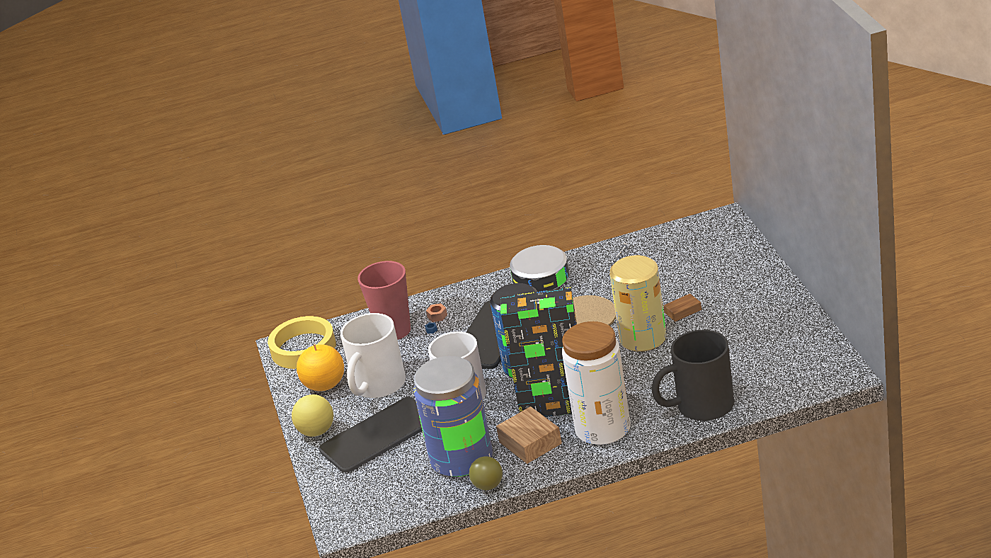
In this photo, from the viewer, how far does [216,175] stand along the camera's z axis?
15.796 ft

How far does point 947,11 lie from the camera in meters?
4.551

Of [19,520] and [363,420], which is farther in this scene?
[19,520]

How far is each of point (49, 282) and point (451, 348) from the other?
7.490ft

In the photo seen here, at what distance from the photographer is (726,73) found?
2641mm

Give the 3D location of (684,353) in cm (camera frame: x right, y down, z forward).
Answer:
(24.9, 9.8, 236.9)

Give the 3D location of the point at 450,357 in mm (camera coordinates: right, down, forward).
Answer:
(-58, 100, 2312)

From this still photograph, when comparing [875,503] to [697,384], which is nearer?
[697,384]

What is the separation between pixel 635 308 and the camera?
8.035ft

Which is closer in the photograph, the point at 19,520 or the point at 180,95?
the point at 19,520

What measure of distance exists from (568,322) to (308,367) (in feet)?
1.315

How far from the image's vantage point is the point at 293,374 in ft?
8.462

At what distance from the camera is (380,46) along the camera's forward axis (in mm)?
5316

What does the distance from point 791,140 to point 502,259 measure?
1864 mm

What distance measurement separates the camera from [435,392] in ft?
7.402

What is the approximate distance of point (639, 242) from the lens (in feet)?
8.935

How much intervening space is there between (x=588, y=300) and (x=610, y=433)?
0.332m
